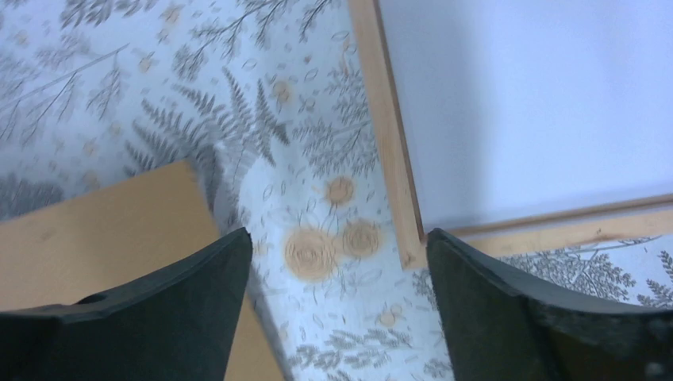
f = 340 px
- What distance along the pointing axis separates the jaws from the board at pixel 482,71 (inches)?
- Roughly 4.6 inches
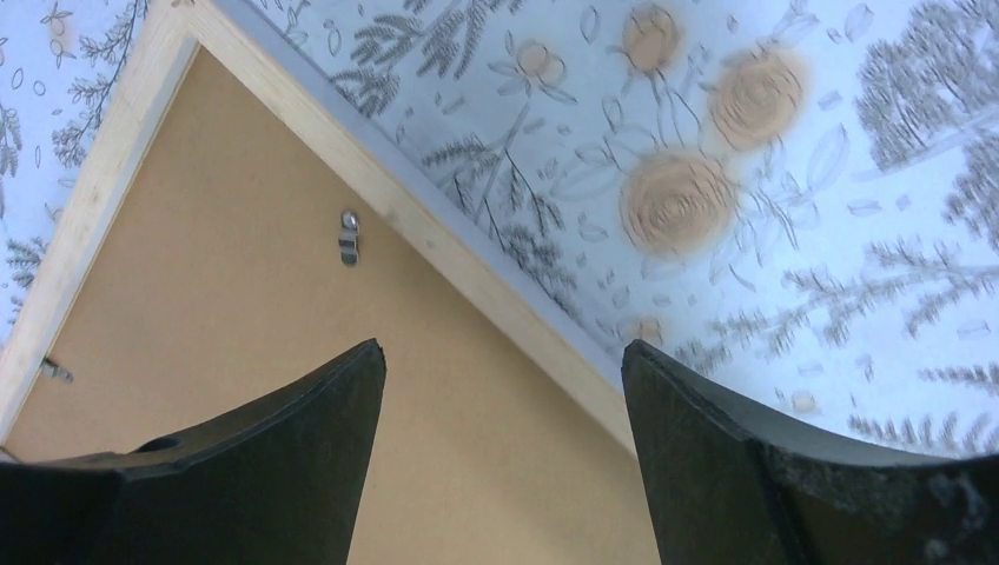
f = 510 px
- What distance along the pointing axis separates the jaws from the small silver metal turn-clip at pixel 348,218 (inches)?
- Roughly 2.7 inches
